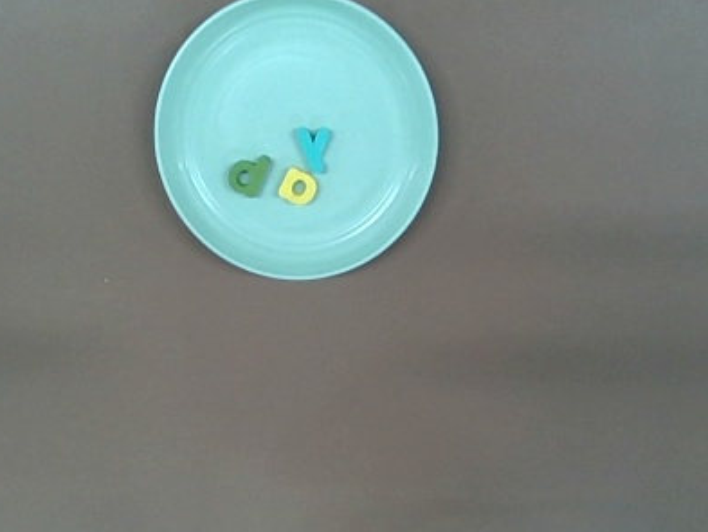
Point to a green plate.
(213, 73)

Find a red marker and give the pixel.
can't see any red marker

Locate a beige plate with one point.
beige plate not visible

